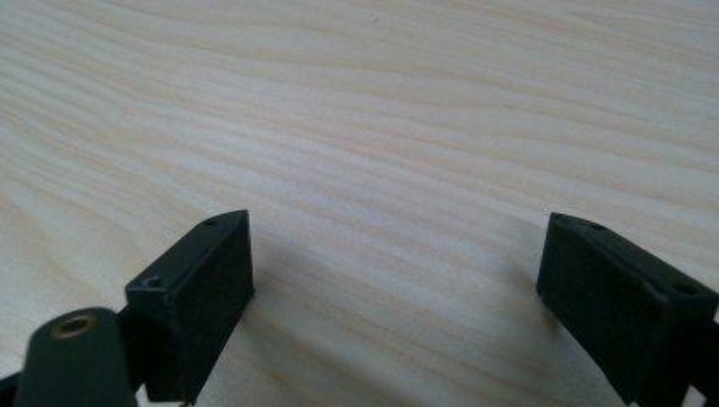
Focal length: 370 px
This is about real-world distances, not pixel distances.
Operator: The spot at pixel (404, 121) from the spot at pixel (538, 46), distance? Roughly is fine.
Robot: around 3 in
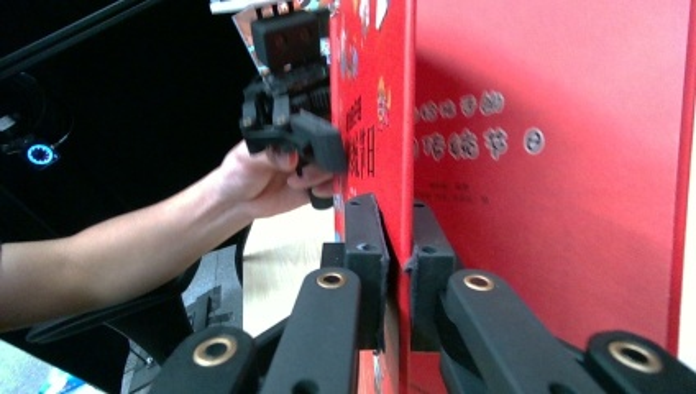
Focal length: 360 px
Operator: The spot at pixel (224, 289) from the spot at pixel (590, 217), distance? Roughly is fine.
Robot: around 59 in
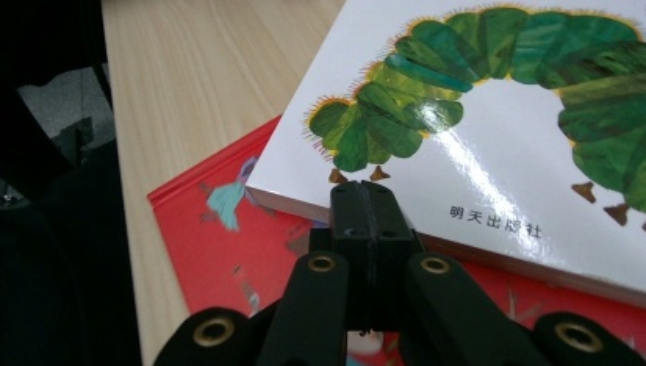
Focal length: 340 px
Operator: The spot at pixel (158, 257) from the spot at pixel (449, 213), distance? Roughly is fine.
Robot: around 5 in
